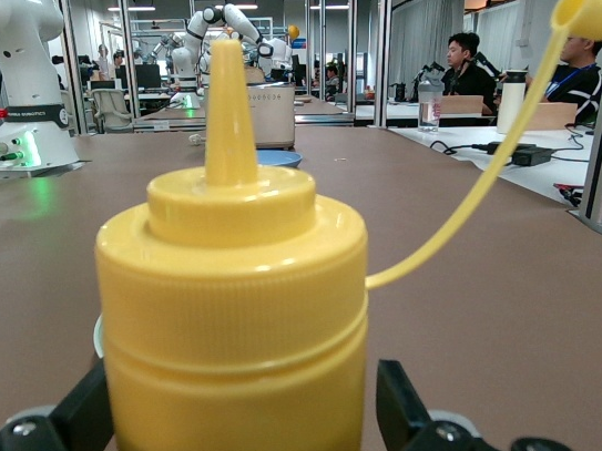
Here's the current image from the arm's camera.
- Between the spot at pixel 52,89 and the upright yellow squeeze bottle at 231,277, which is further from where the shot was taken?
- the spot at pixel 52,89
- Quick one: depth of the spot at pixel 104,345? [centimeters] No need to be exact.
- 10 cm
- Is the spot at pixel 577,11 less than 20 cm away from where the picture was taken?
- yes
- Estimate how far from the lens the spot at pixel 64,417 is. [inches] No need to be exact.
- 4 in
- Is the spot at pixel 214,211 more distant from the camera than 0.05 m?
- yes
